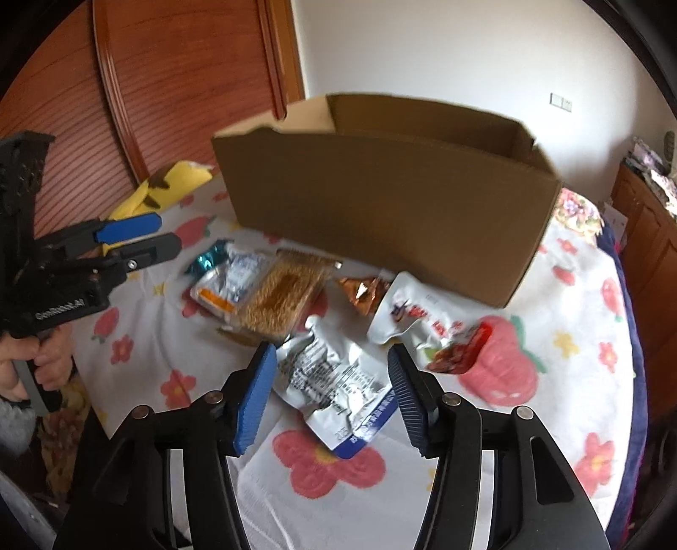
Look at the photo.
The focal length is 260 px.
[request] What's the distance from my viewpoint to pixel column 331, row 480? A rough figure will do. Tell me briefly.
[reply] Around 12 centimetres.
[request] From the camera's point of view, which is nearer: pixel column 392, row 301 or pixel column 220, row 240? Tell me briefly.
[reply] Pixel column 392, row 301.
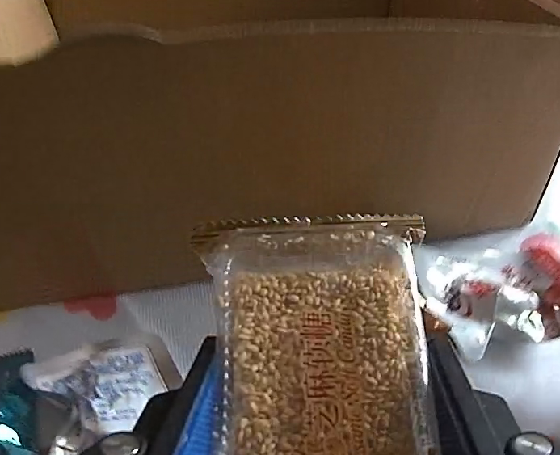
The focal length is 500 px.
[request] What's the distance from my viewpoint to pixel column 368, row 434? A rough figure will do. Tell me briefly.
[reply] Around 10 centimetres.
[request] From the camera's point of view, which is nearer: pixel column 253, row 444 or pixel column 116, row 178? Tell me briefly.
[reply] Pixel column 253, row 444.
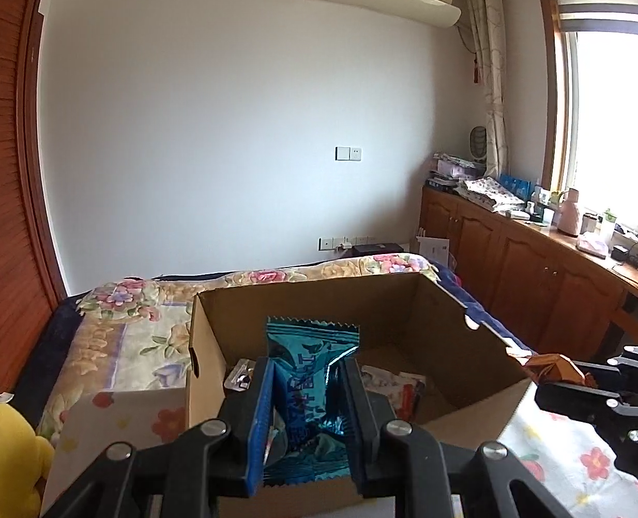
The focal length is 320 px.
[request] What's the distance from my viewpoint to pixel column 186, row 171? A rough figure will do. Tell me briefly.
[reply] Around 168 centimetres.
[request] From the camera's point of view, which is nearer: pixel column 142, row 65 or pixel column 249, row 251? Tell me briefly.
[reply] Pixel column 142, row 65.
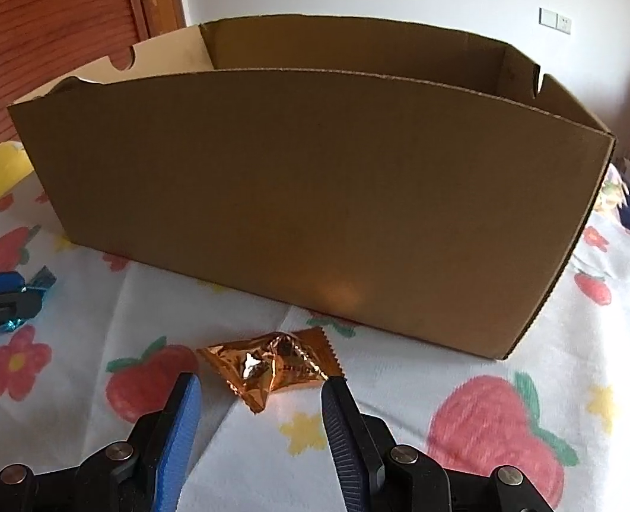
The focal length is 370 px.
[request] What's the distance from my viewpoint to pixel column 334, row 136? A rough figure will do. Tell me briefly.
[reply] Around 12 centimetres.
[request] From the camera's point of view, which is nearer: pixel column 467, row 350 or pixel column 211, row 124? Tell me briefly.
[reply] Pixel column 211, row 124.
